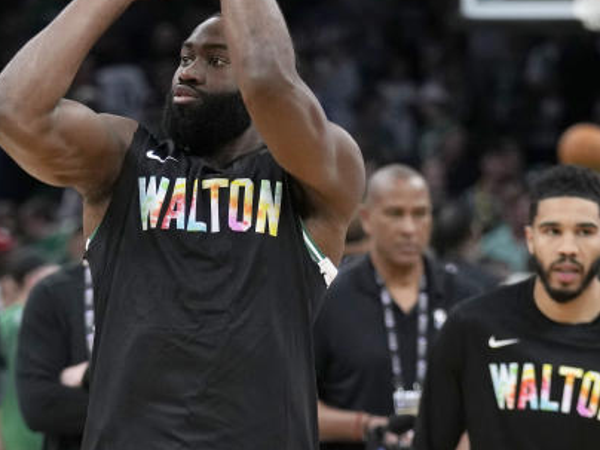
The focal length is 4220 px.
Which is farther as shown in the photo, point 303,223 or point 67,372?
point 67,372

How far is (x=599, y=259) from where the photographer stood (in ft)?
38.5

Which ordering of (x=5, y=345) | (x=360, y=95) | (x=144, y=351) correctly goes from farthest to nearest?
(x=360, y=95) > (x=5, y=345) > (x=144, y=351)

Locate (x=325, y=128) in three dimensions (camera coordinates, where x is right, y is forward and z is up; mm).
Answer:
(55, 9011, 206)

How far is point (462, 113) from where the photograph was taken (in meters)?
37.4

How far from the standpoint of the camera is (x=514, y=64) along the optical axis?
38108 mm

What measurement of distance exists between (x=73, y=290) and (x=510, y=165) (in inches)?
718

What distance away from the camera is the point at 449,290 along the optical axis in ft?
47.6

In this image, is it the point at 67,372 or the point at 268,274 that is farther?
the point at 67,372

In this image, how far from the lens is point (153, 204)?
921 cm

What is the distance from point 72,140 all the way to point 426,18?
3131 cm

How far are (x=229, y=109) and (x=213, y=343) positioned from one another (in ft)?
2.24

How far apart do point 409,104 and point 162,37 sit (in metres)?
2.42

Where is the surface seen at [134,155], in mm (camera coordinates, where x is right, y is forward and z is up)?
(-368, 9364, 155)

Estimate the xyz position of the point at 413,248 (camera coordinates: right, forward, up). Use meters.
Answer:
(0.38, 14.27, -0.08)

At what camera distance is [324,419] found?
1372 cm

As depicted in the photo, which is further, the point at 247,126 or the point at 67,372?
the point at 67,372

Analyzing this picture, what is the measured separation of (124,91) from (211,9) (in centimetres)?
352

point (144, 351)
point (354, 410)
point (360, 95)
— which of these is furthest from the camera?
point (360, 95)

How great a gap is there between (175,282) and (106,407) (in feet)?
1.02

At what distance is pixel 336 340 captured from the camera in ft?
46.5

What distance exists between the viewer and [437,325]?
562 inches

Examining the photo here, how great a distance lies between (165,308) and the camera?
9066 millimetres
